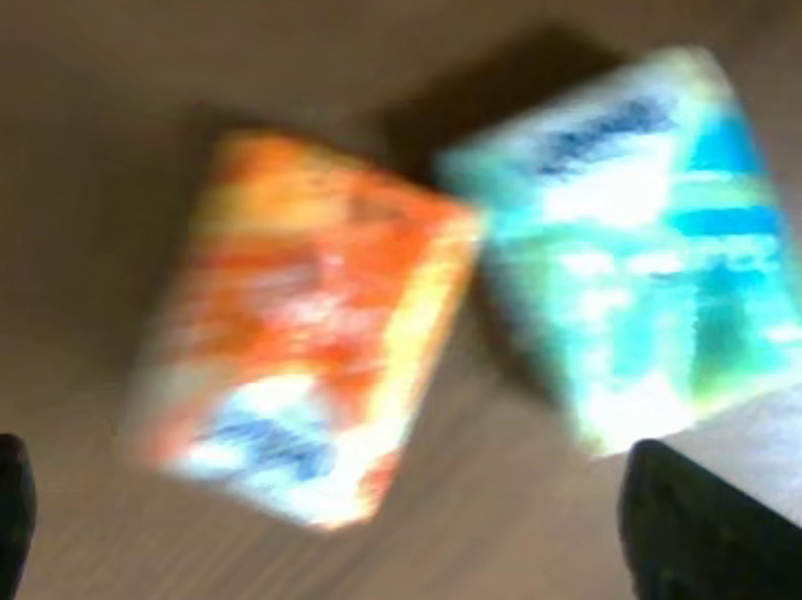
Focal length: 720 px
To guide a person at the camera from the green-and-white Kleenex tissue pack to the packet seen at <297, 339>, do I say go right or left?
A) right
B) left
=> B)
In an image editor, if I drag the green-and-white Kleenex tissue pack horizontally until it overlaps the gripper, which direction, right or left, do I drag?
A) right
B) left
=> B)
